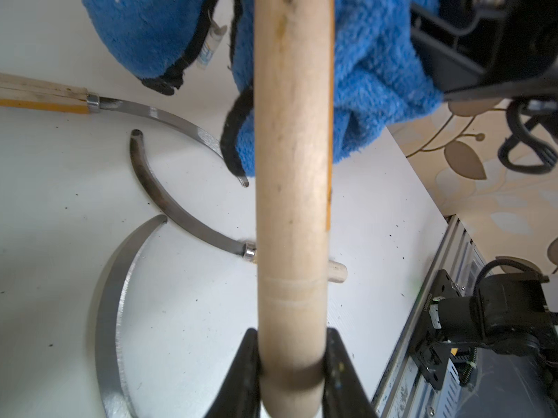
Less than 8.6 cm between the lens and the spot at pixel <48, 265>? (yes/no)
No

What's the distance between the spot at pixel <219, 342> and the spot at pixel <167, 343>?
4.3 cm

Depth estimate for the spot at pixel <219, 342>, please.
21.7 cm

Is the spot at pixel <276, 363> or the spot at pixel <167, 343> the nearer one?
The spot at pixel <276, 363>

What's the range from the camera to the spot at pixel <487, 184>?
51.4 cm

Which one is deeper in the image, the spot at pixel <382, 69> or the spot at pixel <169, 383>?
The spot at pixel <169, 383>

